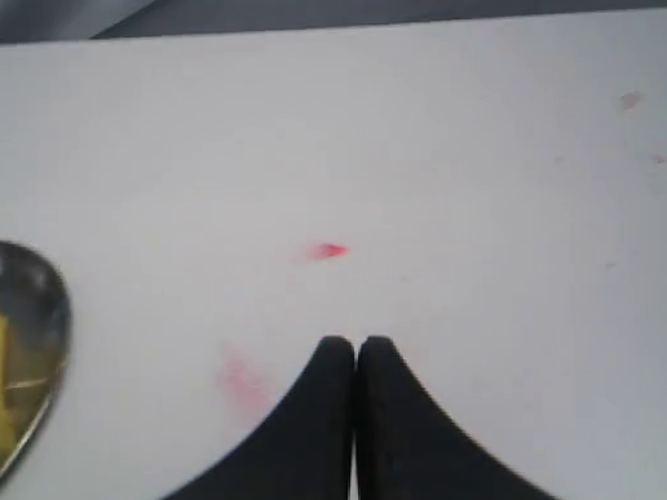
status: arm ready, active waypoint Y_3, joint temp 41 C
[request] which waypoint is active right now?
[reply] The active waypoint is Y_3.
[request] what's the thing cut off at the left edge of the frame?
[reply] A shiny metal dish or bowl
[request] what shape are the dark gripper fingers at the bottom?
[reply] They taper upward to narrow tips, together looking like a wedge split down the middle.
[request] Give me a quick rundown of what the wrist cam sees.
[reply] A mostly bare white surface with a few red or pink smudges and some fainter marks toward the right. A metal dish with something yellow in it is partly visible at the left, and two dark gripper fingers come up from the bottom. The image is rather blurry.
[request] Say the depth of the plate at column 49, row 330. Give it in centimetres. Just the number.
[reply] 41.3
